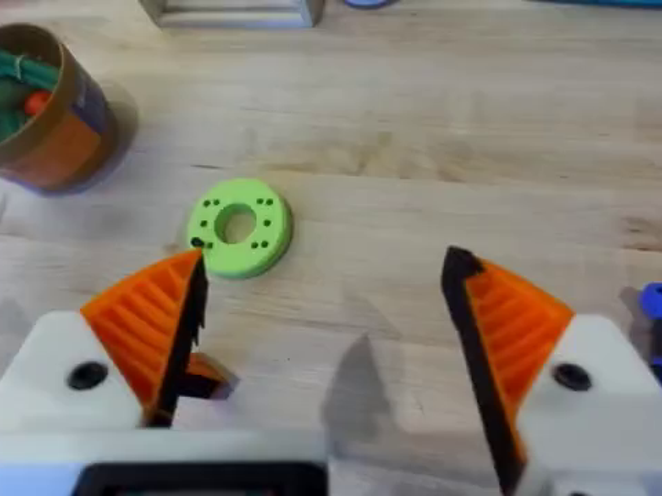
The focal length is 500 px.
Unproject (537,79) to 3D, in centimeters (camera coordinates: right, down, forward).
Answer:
(17.8, -14.6, 43.8)

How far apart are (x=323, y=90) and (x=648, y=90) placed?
0.899 ft

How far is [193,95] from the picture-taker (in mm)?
504

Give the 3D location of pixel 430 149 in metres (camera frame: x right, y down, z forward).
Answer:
(0.086, -0.085, 0.435)

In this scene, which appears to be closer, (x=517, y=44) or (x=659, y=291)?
(x=659, y=291)

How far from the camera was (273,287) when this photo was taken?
41.9 cm

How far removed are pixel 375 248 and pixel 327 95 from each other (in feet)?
0.529

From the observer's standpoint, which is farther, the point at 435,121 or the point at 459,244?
the point at 435,121

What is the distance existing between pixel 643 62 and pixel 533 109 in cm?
9.7

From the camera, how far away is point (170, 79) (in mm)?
518

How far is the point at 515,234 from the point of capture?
1.300 ft

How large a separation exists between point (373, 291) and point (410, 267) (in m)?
0.035

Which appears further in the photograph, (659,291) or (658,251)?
(658,251)

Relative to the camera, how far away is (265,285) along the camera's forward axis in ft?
1.379

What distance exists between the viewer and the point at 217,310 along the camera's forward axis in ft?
1.380

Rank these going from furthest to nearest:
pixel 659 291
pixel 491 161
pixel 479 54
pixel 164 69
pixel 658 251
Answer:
pixel 164 69 > pixel 479 54 > pixel 491 161 > pixel 658 251 > pixel 659 291

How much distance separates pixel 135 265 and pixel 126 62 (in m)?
0.239

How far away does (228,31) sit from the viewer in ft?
1.724

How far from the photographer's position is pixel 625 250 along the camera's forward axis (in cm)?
37.7

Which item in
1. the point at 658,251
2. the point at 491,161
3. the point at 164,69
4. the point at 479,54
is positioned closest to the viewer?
the point at 658,251

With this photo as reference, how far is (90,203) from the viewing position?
48.3 cm

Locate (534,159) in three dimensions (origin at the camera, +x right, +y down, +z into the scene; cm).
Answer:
(16.5, -7.3, 41.4)

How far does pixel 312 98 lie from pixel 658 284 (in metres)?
0.318
